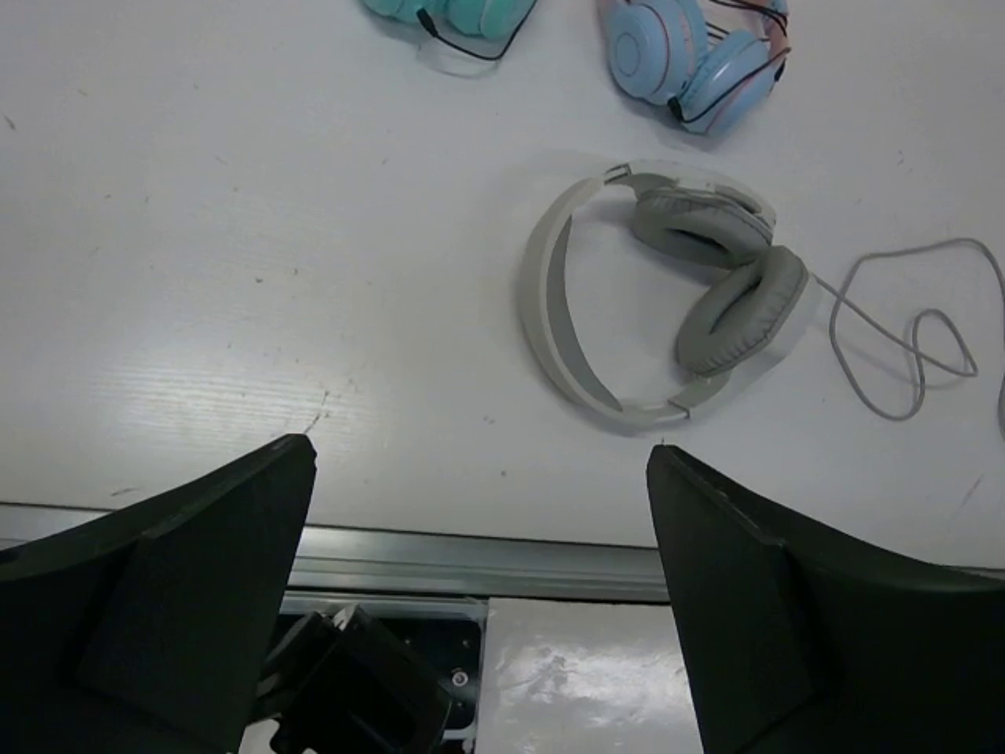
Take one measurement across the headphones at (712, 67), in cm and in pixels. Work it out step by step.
Physical size: about 14.6 cm
Edges: (610, 67), (782, 67)
Size in pixels = 782 - 610 = 172 px
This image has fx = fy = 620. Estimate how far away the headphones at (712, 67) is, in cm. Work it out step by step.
Distance from the camera = focal length * physical size / size in pixels = 620 * 14.6 / 172 = 52.6 cm
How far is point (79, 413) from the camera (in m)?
0.386
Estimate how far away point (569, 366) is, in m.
0.435
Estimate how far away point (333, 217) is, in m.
0.452
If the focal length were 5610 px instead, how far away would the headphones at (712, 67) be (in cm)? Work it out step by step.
Distance from the camera = focal length * physical size / size in pixels = 5610 * 14.6 / 172 = 476.2 cm
